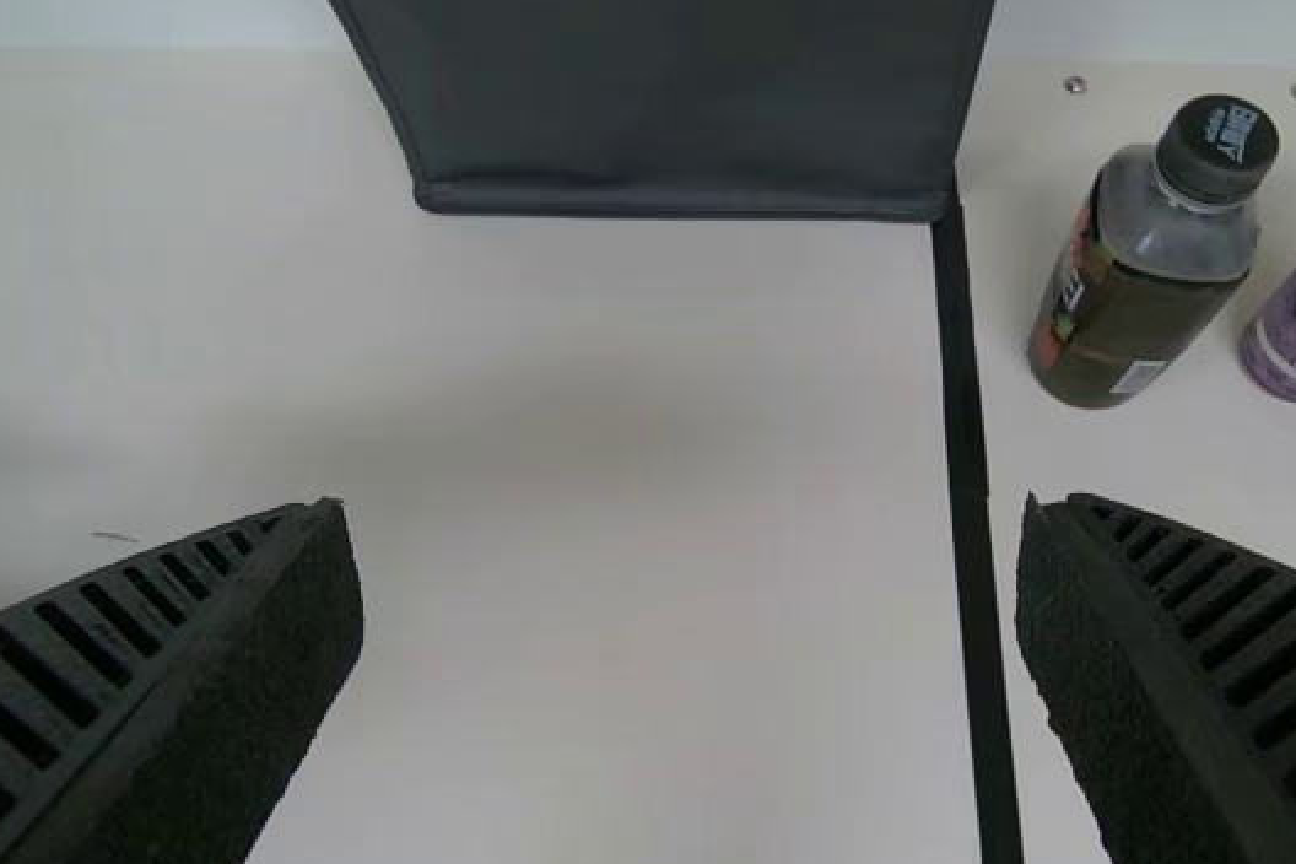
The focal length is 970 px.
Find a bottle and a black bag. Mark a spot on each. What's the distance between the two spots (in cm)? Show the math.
Bottle: pixel (1162, 244), depth ≈ 38.3 cm
Black bag: pixel (585, 45), depth ≈ 44.6 cm
Gap across the image ≈ 26.4 cm
Depth gap = 44.6 - 38.3 = 6.3 cm
Distance = √(gap across the image² + depth gap²) = √(26.4² + 6.3²) = 27.1 cm
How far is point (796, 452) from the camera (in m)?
0.483
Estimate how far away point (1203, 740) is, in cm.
7.4
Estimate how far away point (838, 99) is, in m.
0.474
